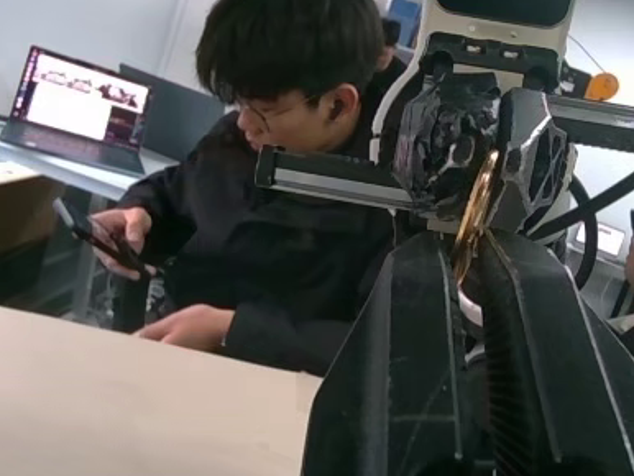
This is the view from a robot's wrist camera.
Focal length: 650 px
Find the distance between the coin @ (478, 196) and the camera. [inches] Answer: It's roughly 3.9 in from the lens.
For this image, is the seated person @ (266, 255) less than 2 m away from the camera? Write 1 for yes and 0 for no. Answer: 1
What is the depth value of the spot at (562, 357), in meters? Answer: 0.064 m, roughly.
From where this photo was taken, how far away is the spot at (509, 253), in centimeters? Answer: Around 8.3 cm.
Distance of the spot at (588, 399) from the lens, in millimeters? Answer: Looks like 61 mm.
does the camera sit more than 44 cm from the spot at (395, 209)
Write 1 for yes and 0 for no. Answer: 0
